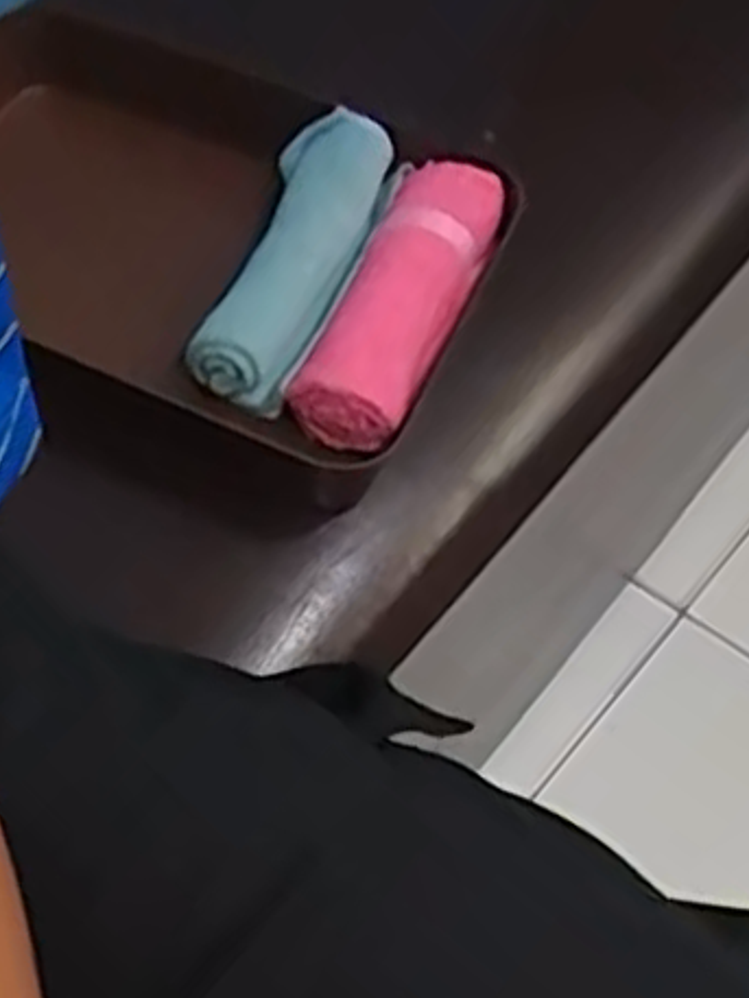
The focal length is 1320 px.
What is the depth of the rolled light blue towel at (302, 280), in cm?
56.5
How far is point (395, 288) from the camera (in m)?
0.54
